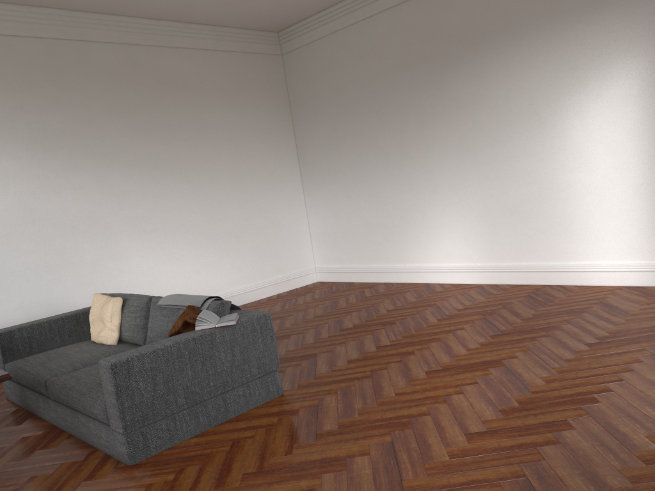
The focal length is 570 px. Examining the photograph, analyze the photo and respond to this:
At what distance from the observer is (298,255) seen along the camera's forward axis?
358 inches

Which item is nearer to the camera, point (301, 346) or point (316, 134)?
point (301, 346)

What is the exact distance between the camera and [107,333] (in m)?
5.13

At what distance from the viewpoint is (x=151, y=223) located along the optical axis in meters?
7.34

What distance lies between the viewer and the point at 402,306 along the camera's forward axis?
6578 mm

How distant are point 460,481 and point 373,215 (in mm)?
5789

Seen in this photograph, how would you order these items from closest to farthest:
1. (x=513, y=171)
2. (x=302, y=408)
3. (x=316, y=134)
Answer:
(x=302, y=408)
(x=513, y=171)
(x=316, y=134)

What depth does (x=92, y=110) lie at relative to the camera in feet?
22.5

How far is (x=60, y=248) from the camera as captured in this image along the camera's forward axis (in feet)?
21.5

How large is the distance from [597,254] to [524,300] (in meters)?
0.97

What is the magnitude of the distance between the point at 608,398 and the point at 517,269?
3.54 m

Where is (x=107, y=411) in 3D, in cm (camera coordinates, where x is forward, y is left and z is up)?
(356, 138, -96)

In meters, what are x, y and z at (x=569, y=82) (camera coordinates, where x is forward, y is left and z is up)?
(5.96, -2.54, 1.84)

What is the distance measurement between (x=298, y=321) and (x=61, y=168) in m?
3.28

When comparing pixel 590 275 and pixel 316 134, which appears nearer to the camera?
pixel 590 275

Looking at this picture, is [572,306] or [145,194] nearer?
[572,306]

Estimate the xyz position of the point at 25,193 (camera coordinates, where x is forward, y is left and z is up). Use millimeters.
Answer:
(6308, 3362, 718)

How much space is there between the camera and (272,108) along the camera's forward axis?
879cm

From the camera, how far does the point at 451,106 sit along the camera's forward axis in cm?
700

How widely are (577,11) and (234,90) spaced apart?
4.65 metres

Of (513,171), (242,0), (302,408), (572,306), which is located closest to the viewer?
(302,408)

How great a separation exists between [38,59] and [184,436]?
16.3ft

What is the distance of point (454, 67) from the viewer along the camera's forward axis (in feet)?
22.5
